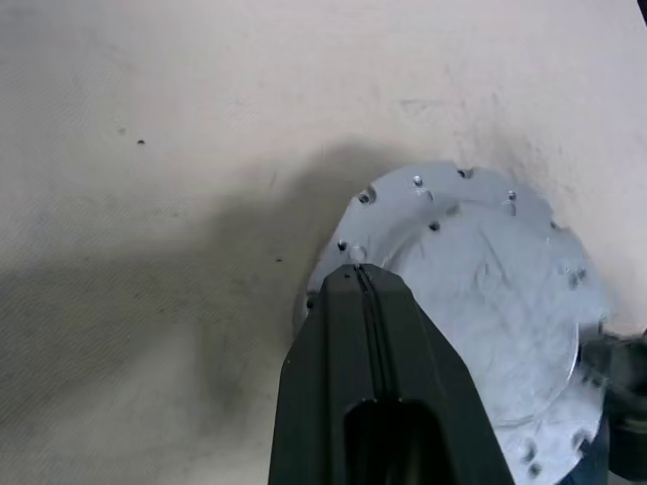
**Question:** Depth reading at pixel [239, 235]?
(A) 11.7 cm
(B) 6.0 cm
**Answer:** (A) 11.7 cm

**Question:** Next, the distance between the lid at [486, 292] and pixel [330, 258].
(A) 8.5 cm
(B) 4.5 cm
**Answer:** (B) 4.5 cm

**Question:** Tell me if pixel [392, 121] is nearer to the camera than 8 cm.
(A) No
(B) Yes
**Answer:** (A) No

**Question:** Where along the depth axis is the lid at [486, 292], counting from the camera?
(A) 19.1 cm
(B) 11.1 cm
**Answer:** (B) 11.1 cm

**Question:** Estimate the true distance between pixel [190, 168] and pixel [239, 235]. Use centimetres.
**Answer:** 2.4 cm.

